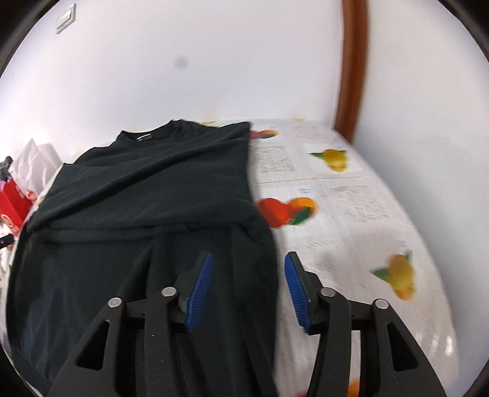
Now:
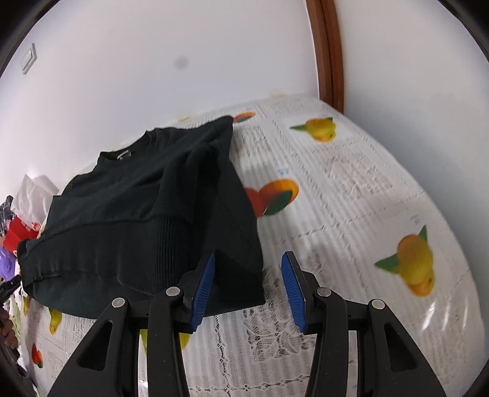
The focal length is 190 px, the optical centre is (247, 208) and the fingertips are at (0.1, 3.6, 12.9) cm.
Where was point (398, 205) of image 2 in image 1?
[392, 231]
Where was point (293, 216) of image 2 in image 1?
[307, 229]
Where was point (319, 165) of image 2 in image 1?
[334, 191]
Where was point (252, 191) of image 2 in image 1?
[278, 202]
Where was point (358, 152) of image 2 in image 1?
[365, 185]
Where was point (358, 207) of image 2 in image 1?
[360, 229]
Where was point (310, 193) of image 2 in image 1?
[324, 212]
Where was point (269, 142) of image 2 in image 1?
[293, 163]
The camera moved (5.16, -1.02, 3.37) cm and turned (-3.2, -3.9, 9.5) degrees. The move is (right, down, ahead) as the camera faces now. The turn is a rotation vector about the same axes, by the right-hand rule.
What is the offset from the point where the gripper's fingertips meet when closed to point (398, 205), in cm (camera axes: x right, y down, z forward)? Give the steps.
In image 1: (392, 231)
Lens distortion: too large to triangulate
Depth by eye: about 16.3 cm
Right of the camera: about 17.0 cm
Down from the camera: about -0.3 cm
From the fingertips = (right, down, depth) - fingertips = (17.0, -0.3, 16.3) - (0.1, 3.6, 12.9) = (16.9, -3.9, 3.4) cm
Is that point where the fingertips would close? no
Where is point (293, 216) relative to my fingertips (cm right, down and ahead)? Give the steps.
In image 1: (307, 229)
Lens distortion: too large to triangulate
Depth by eye: about 18.8 cm
Right of the camera: about 4.7 cm
Down from the camera: about 0.9 cm
From the fingertips = (right, down, depth) - fingertips = (4.7, 0.9, 18.8) - (0.1, 3.6, 12.9) = (4.6, -2.7, 5.9) cm
Is that point where the fingertips would close? no
